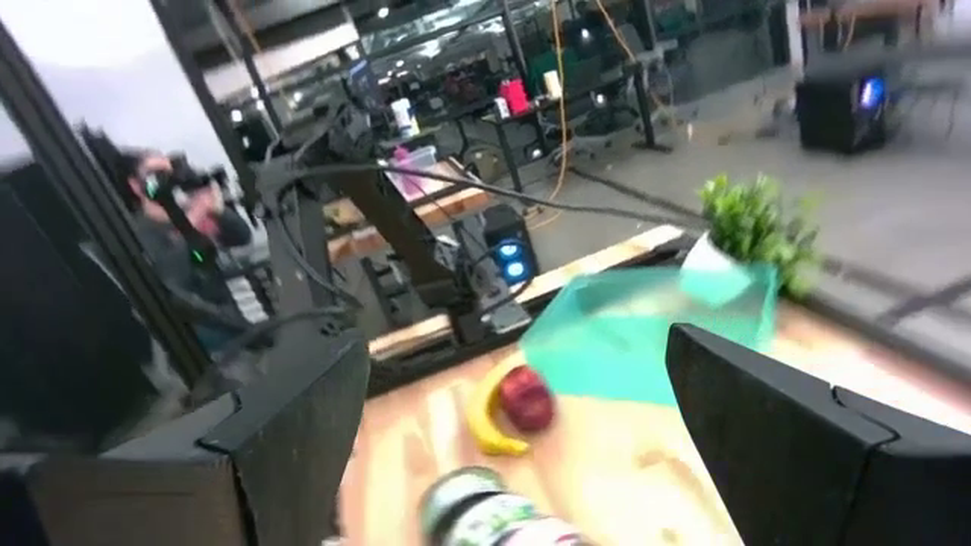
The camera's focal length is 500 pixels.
Q1. Would moving the gripper 700 mm in its pointing direction leave it still before the red apple? Write 1 for yes and 0 for no.
A1. 0

Q2. Distance of the banana from the lens, in mm?
A2. About 509 mm.

Q3. Is the banana higher or lower than the gripper's aim point in the wrist camera, and by what distance, in mm?
A3. Down by 293 mm.

